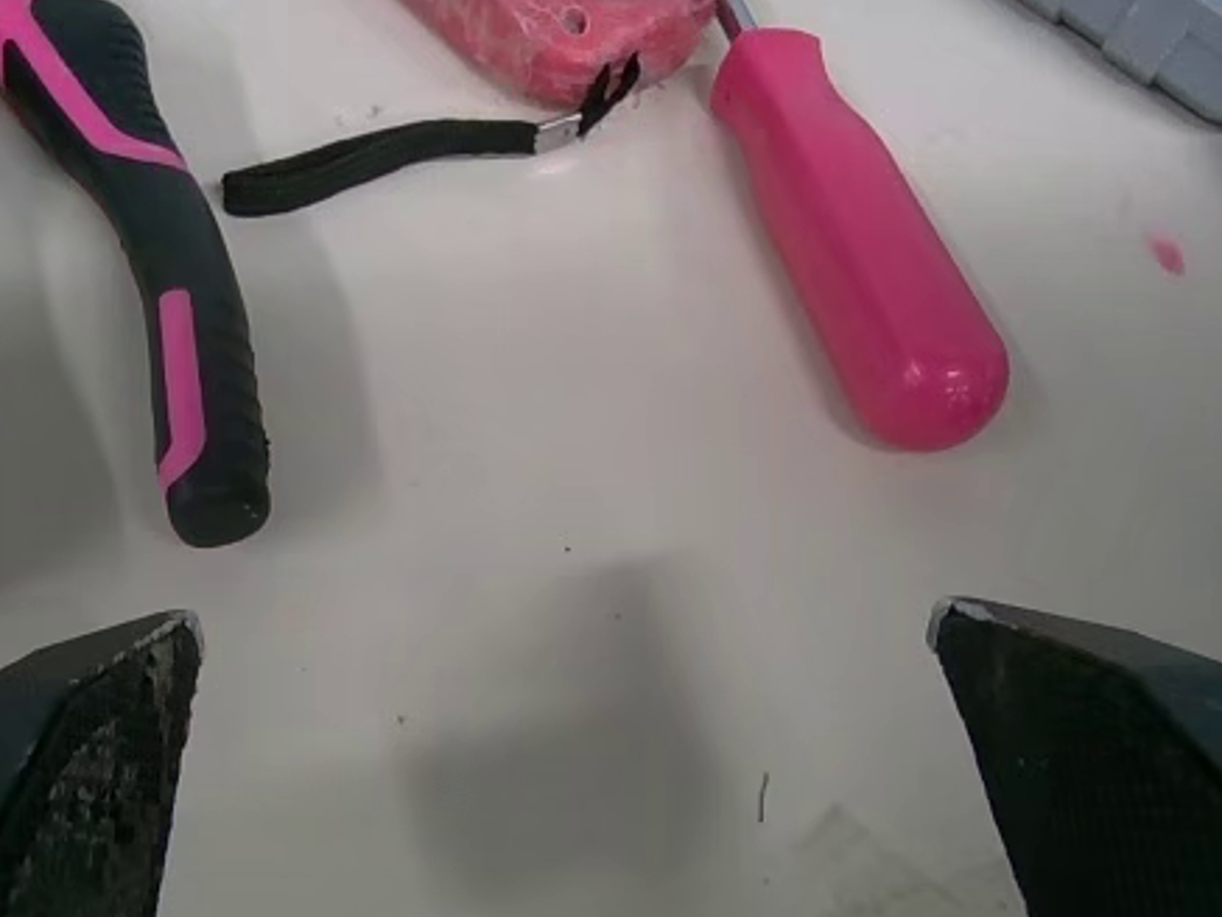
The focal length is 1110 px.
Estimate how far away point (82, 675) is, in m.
0.077
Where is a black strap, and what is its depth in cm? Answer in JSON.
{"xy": [289, 183], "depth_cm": 16.9}
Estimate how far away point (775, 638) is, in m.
0.146
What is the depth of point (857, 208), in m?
0.170
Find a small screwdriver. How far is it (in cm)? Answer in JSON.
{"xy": [910, 342], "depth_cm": 16.4}
